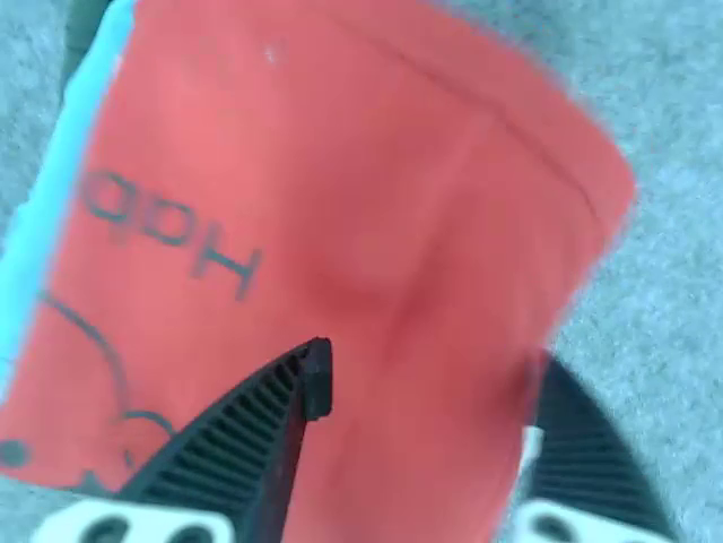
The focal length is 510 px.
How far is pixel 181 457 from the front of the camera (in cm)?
8.8

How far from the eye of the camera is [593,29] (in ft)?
0.784

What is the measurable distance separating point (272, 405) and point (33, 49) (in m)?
0.200

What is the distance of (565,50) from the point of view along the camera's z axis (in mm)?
239

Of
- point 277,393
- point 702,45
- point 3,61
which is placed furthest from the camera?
point 702,45

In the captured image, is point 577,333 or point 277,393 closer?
point 277,393

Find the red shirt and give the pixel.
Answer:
(340, 170)

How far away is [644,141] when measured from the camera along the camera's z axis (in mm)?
248

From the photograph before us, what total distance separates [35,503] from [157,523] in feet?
0.717

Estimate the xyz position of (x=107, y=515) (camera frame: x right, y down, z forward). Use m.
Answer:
(-0.038, 0.035, 0.072)

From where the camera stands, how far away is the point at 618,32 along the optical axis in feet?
0.789

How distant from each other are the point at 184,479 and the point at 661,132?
0.258m

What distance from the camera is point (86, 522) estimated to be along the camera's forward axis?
7.2cm

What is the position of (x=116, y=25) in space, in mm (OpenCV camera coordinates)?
(-83, -80, 167)

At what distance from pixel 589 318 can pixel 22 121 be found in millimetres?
273

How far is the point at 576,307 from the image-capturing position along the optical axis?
25.4cm

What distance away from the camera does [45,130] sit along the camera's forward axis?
21.6cm

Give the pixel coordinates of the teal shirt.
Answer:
(57, 216)

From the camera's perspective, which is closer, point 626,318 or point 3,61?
point 3,61
